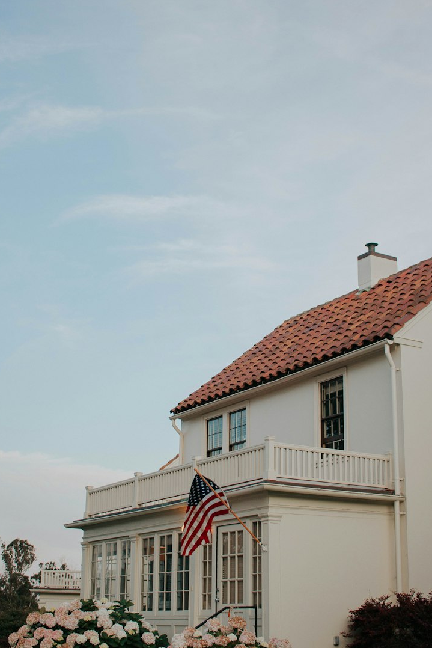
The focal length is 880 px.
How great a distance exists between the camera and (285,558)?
15.3m

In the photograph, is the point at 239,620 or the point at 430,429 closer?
the point at 239,620

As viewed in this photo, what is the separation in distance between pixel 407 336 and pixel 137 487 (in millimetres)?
7228

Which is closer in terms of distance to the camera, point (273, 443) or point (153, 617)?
point (273, 443)

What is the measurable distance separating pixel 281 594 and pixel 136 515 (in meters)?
6.00

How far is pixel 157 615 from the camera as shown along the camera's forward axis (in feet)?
61.2

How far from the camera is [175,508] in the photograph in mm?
18762

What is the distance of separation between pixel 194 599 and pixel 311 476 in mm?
3577

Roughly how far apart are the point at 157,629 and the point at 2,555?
45.1 m

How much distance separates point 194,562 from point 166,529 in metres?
1.73

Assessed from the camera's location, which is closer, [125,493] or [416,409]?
[416,409]

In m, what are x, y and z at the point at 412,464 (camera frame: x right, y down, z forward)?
(3.83, 2.75, 17.15)

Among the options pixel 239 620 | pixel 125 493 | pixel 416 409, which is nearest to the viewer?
pixel 239 620

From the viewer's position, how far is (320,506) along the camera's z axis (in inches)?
627

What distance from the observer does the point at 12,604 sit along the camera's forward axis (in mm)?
52652

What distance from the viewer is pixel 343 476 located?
1648 centimetres

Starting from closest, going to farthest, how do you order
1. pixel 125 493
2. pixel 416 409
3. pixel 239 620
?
pixel 239 620 < pixel 416 409 < pixel 125 493

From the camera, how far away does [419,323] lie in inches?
713

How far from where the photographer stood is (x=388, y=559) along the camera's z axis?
16.6 meters

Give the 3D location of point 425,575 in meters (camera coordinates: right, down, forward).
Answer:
(3.97, 4.77, 16.68)

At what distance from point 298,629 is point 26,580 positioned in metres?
47.8

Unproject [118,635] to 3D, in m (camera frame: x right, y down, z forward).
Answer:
(-1.69, 5.43, 15.30)

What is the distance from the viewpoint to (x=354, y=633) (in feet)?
51.0
